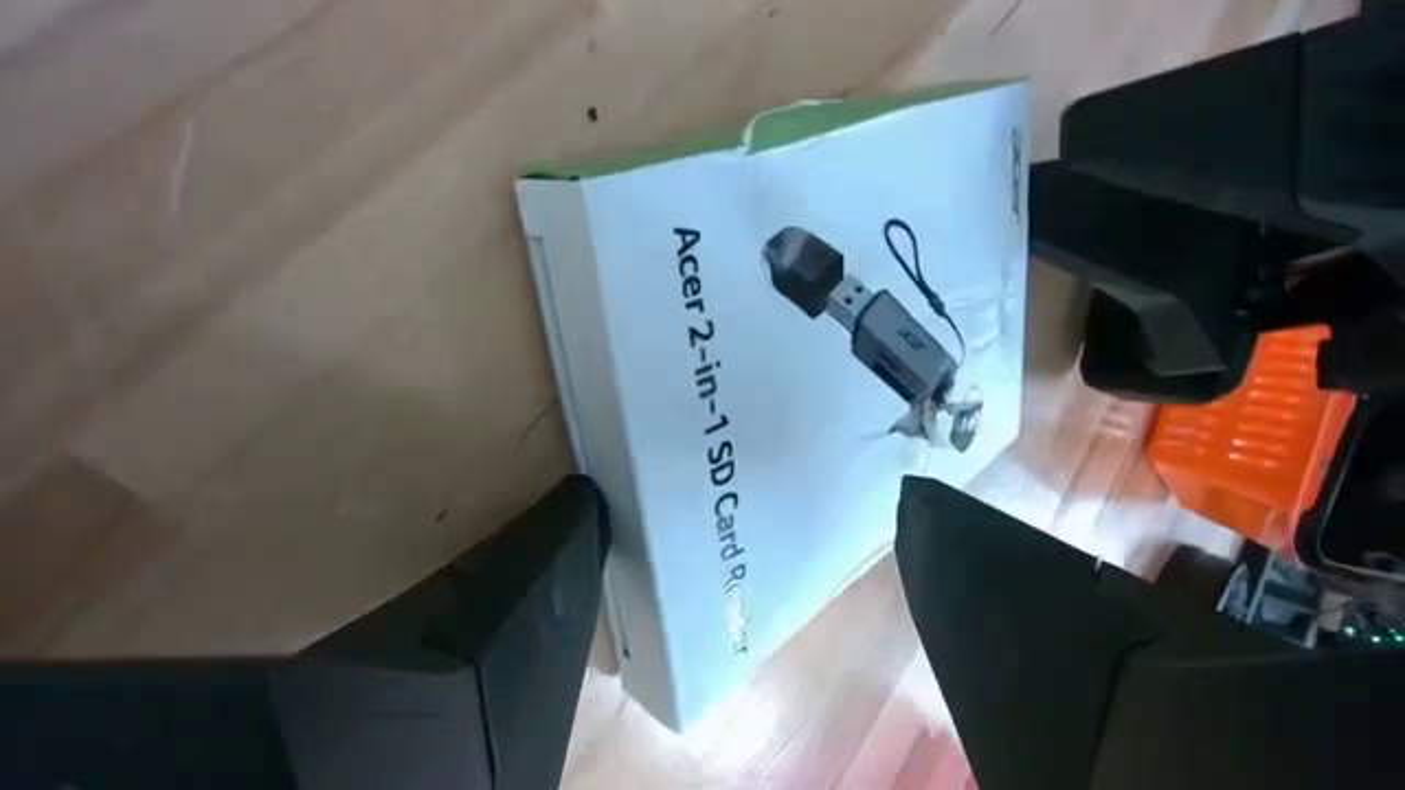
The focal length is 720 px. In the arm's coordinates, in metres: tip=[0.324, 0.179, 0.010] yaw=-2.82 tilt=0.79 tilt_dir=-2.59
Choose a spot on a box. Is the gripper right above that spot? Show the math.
Box: pixel (762, 255)
Going straight down, the gripper lands at: (767, 515)
Error right in the image: about -0.005 m
Error up in the image: about 0.039 m
Image right, in the arm's axes = (cos(yaw), sin(yaw)) = (cos(-2.82), sin(-2.82)) = (-0.949, -0.316)
Image up, in the arm's axes = (-sin(yaw), cos(yaw)) = (0.316, -0.949)
Move = error right * image right + error up * image up = -0.005 * (-0.949, -0.316) + 0.039 * (0.316, -0.949) = (0.017, -0.035) m
Target = tip + move = (0.324, 0.179) + (0.017, -0.035) = (0.341, 0.144) m
Length of the move = sqrt(0.017^2 + (-0.035)^2) = 0.039 m
Lined up (within 0.02 m)? 0.039 >= 0.02, so no
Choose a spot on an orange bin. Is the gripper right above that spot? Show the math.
Orange bin: pixel (1241, 448)
Going straight down, the gripper lands at: (767, 515)
Error right in the image: about 0.235 m
Error up in the image: about -0.030 m (measured in the arm's xy plane; from this camera angle, the point appears above the landing spot)
Image right, in the arm's axes = (cos(yaw), sin(yaw)) = (cos(-2.82), sin(-2.82)) = (-0.949, -0.316)
Image up, in the arm's axes = (-sin(yaw), cos(yaw)) = (0.316, -0.949)
Move = error right * image right + error up * image up = 0.235 * (-0.949, -0.316) + (-0.030) * (0.316, -0.949) = (-0.232, -0.046) m
Target = tip + move = (0.324, 0.179) + (-0.232, -0.046) = (0.092, 0.133) m
Length of the move = sqrt((-0.232)^2 + (-0.046)^2) = 0.237 m
Lined up (within 0.02 m)? 0.237 >= 0.02, so no
